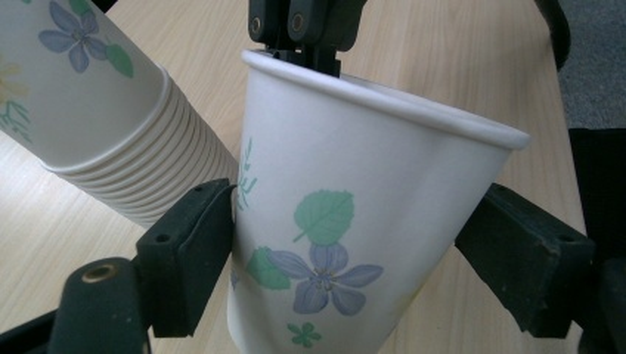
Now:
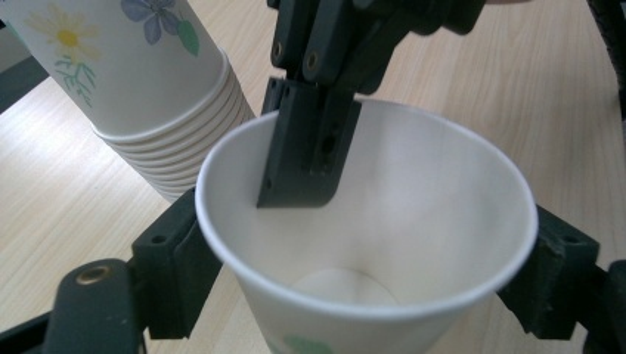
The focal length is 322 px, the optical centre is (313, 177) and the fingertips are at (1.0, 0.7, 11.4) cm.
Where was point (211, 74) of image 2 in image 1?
[152, 92]
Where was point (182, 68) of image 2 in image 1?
[118, 91]
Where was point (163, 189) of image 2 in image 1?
[126, 212]
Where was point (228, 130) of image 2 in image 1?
[178, 146]
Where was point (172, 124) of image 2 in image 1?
[119, 147]
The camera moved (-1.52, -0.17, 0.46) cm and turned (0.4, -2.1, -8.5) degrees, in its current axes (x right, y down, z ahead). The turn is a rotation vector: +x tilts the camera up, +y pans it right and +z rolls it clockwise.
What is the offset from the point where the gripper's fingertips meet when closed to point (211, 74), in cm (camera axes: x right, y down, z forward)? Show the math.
Same point in image 1: (152, 92)
Lens distortion: small
Corrected for the turn = (152, 92) rotated by (-0.4, 2.1, 8.5) degrees = (181, 74)
Shift in x = 181 - 211 = -30 px
Pixels from centre = 181 - 313 = -132 px
Depth = (focal length × move right - pixels from centre × move ahead) / shift = (322 × (-1.52) - (-132) × 0.46) / (-30) = (-489.44 - (-60.72)) / (-30) = -428.72 / (-30) = 14.3 cm
Right of the camera = (x - centre x) × depth / focal length = (211 - 313) × 14.3 / 322 = -4.5 cm
Down from the camera = (y - centre y) × depth / focal length = (74 - 177) × 14.3 / 322 = -4.6 cm
From the fingertips = (right, down, depth) - fingertips = (-4.5, -4.6, 14.3) - (1.0, 0.7, 11.4) = (-5.5, -5.3, 2.9) cm
Is that point where the fingertips would close? no
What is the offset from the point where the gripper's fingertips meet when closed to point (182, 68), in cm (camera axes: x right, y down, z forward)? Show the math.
Same point in image 1: (118, 91)
Lens distortion: small
Corrected for the turn = (118, 91) rotated by (-0.4, 2.1, 8.5) degrees = (148, 69)
Shift in x = 148 - 182 = -34 px
Pixels from centre = 148 - 313 = -165 px
Depth = (focal length × move right - pixels from centre × move ahead) / shift = (322 × (-1.52) - (-165) × 0.46) / (-34) = (-489.44 - (-75.9)) / (-34) = -413.54 / (-34) = 12.2 cm
Right of the camera = (x - centre x) × depth / focal length = (182 - 313) × 12.2 / 322 = -5.0 cm
Down from the camera = (y - centre y) × depth / focal length = (68 - 177) × 12.2 / 322 = -4.1 cm
From the fingertips = (right, down, depth) - fingertips = (-5.0, -4.1, 12.2) - (1.0, 0.7, 11.4) = (-6.0, -4.8, 0.8) cm
Is that point where the fingertips would close? no
